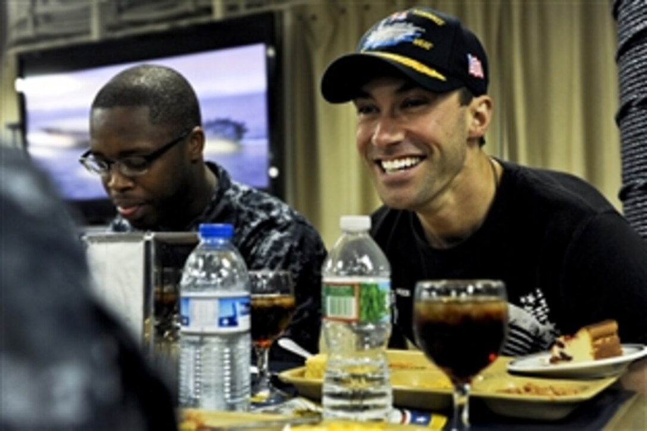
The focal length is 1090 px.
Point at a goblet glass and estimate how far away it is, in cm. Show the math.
Position in the image: (460, 331)
Opposite edges: (460, 279), (462, 428)
Apparent size = sqrt((462 - 460)**2 + (428 - 279)**2) = 149 px
Physical size ~ 13.7 cm
Distance from the camera = focal length * physical size / apparent size = 1090 * 13.7 / 149 = 100.2 cm
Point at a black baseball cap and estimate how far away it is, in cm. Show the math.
Position in the image: (411, 56)
Opposite edges: (326, 69), (483, 47)
Apparent size = sqrt((483 - 326)**2 + (69 - 47)**2) = 159 px
Physical size ~ 21.5 cm
Distance from the camera = focal length * physical size / apparent size = 1090 * 21.5 / 159 = 147.4 cm
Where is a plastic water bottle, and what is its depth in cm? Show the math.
Position in the image: (357, 326)
Opposite edges: (357, 217), (357, 419)
Apparent size = 419 - 217 = 202 px
Physical size ~ 20.6 cm
Distance from the camera = focal length * physical size / apparent size = 1090 * 20.6 / 202 = 111.2 cm
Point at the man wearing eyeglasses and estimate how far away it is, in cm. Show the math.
Position in the image: (194, 185)
Opposite edges: (97, 94), (318, 299)
Apparent size = sqrt((318 - 97)**2 + (299 - 94)**2) = 301 px
Physical size ~ 48.8 cm
Distance from the camera = focal length * physical size / apparent size = 1090 * 48.8 / 301 = 176.7 cm
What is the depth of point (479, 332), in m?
1.002
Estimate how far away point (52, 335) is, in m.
0.571
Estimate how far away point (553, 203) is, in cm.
146.5
